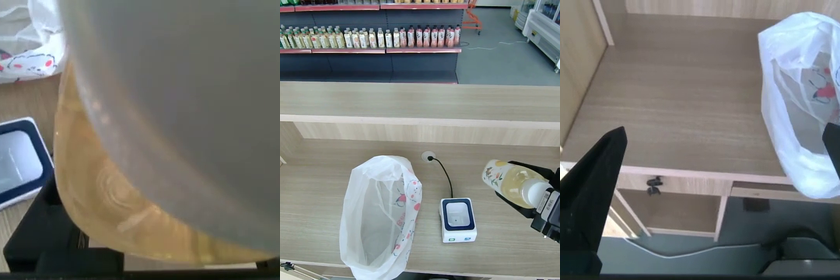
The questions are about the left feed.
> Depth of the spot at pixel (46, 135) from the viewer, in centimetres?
39.8 cm
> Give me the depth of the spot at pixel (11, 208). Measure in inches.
13.1 in
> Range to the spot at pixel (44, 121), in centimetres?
41.3 cm
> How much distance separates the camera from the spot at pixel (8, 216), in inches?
12.8 in
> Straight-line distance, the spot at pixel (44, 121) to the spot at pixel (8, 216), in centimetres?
15.7 cm
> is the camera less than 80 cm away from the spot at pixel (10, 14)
Yes
